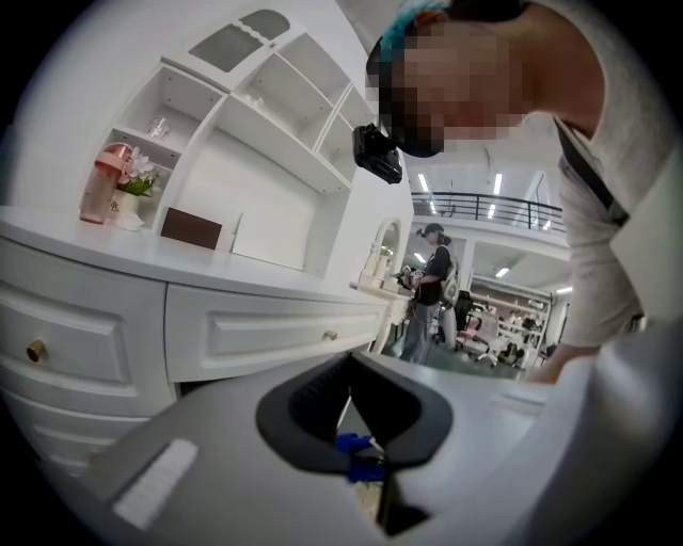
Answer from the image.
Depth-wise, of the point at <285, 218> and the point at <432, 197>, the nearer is the point at <285, 218>.
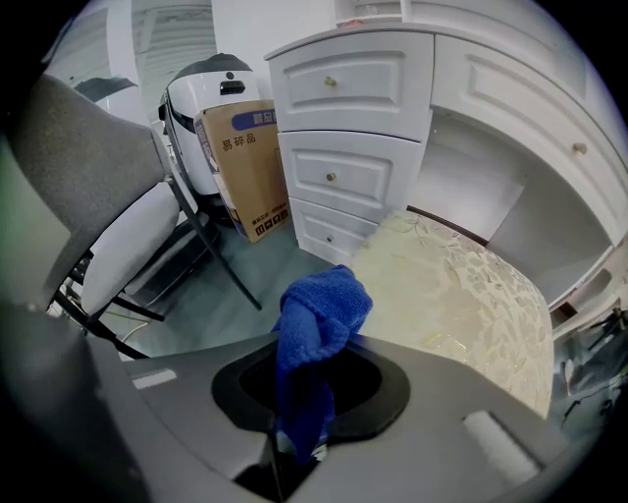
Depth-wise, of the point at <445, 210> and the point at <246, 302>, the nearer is the point at <246, 302>.
